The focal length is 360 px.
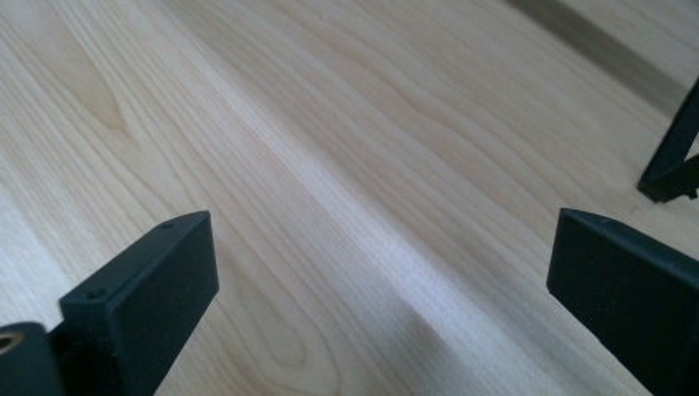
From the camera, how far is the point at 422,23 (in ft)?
0.80

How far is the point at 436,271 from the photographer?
0.16 meters

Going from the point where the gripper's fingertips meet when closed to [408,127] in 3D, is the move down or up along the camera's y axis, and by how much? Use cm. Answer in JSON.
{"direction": "up", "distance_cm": 4.4}

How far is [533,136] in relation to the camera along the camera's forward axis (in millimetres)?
211

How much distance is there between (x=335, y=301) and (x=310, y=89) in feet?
0.37

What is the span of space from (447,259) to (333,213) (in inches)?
2.21

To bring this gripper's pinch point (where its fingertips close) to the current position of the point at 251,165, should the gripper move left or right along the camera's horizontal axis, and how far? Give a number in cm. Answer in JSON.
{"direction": "left", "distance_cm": 5.5}

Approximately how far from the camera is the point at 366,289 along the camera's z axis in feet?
0.49

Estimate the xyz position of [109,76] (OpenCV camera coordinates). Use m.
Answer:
(-0.124, -0.063, 0.185)

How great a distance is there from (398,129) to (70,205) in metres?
0.15

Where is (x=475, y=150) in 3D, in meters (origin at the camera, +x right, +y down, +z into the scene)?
(0.069, -0.025, 0.195)

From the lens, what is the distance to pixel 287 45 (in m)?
0.21

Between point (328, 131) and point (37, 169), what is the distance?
0.13 m

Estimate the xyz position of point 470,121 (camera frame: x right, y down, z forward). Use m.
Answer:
(0.070, -0.044, 0.206)

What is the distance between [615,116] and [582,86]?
0.096 feet

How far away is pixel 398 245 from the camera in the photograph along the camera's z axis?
163mm

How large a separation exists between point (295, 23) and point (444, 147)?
4.64 inches

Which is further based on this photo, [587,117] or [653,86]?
[653,86]

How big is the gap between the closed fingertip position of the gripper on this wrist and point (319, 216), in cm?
5.5

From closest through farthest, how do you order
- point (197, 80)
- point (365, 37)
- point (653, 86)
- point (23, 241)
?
point (23, 241) < point (197, 80) < point (365, 37) < point (653, 86)

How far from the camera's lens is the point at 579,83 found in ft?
0.81

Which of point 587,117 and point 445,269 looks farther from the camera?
point 587,117

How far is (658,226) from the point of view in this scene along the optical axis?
7.67 inches

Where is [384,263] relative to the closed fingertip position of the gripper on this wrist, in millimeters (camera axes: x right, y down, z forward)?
(7, 22, 45)

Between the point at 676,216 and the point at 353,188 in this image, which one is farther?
the point at 676,216

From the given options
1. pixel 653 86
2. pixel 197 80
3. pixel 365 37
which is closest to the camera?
pixel 197 80

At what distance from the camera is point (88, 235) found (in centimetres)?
14.3
